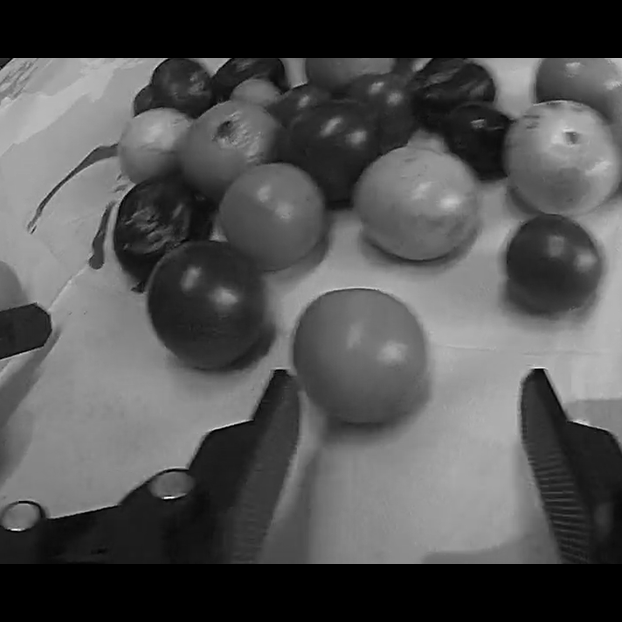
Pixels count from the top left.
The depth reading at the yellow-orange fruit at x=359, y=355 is 13.6 cm.
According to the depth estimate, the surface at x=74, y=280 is 23.6 cm from the camera.
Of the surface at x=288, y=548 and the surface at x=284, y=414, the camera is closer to the surface at x=284, y=414.
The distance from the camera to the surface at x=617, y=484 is 7.3 cm.
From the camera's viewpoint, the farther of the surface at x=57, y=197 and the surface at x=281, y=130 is the surface at x=57, y=197.
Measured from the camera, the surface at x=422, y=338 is 14.1 cm away.
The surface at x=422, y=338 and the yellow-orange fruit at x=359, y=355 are 1.8 cm apart.
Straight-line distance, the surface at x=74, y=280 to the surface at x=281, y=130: 11.8 cm.
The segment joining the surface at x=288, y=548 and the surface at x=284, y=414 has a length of 4.8 cm.
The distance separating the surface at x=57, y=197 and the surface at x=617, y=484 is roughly 30.1 cm.
